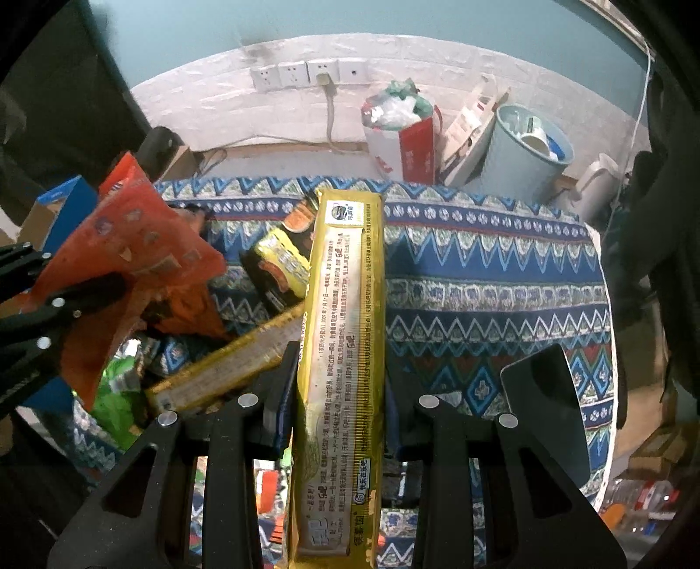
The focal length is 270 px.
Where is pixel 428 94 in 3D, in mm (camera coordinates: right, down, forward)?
(251, -527, 588)

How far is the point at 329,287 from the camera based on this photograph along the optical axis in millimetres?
107

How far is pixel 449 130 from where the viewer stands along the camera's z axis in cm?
62.3

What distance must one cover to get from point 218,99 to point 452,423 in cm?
97.5

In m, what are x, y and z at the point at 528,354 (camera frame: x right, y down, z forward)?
(0.177, 0.067, 0.201)

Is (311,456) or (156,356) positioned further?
(156,356)

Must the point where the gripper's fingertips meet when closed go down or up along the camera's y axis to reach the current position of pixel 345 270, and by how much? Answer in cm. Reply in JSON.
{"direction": "up", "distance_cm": 4.2}

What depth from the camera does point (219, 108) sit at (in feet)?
2.29

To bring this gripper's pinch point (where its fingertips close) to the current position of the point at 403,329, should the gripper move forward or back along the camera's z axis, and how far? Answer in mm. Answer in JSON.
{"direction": "forward", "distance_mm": 102}

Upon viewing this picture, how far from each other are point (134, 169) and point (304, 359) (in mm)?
148

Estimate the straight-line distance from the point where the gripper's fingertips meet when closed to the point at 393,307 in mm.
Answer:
120

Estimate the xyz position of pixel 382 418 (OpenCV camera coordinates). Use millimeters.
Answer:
(15, 47, 84)

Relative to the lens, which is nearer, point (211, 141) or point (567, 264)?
point (567, 264)

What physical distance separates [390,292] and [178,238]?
7.06 inches

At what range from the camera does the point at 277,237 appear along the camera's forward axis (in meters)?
0.23

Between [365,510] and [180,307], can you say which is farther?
[180,307]

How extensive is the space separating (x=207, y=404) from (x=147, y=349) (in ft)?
0.31

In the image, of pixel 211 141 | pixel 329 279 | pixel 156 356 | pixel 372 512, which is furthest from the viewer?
pixel 211 141

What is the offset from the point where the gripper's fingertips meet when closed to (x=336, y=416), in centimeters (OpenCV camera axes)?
(-0.2, 0.8, -4.6)

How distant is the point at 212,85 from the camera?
61.1cm

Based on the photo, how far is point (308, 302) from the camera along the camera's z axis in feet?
0.35

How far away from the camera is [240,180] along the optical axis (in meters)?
0.28

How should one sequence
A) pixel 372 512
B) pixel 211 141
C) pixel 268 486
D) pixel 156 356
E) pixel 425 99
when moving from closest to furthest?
pixel 372 512
pixel 268 486
pixel 156 356
pixel 425 99
pixel 211 141

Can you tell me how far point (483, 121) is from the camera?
20.75 inches

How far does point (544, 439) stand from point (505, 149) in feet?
2.05

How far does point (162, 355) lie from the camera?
0.744 ft

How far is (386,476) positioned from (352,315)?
139 millimetres
